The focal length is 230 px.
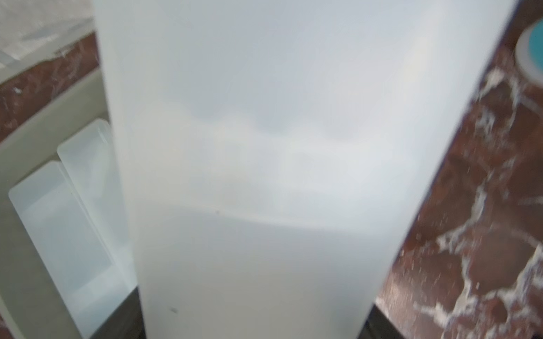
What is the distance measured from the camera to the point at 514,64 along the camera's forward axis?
337mm

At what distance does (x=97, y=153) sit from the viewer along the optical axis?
269 millimetres

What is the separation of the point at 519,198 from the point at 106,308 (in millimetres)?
505

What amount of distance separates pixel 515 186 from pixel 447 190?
0.266ft

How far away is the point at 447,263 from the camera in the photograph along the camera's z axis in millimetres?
312

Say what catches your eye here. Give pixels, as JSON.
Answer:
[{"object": "case", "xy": [293, 129]}]

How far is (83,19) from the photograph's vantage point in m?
0.317

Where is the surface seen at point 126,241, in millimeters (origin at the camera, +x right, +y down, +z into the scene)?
(-172, 79, 264)

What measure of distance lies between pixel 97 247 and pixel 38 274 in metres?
0.064

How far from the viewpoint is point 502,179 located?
32.5 cm

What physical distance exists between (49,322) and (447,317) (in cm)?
44.0

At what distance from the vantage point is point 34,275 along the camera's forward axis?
23.7 cm

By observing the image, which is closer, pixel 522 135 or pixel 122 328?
pixel 122 328

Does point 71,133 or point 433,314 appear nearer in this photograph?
point 71,133

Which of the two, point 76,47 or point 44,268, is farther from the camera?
point 76,47

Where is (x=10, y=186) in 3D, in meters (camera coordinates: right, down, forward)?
(-0.312, 0.020, 0.248)

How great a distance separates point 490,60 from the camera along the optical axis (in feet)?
1.095

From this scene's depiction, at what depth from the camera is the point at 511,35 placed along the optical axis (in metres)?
0.340
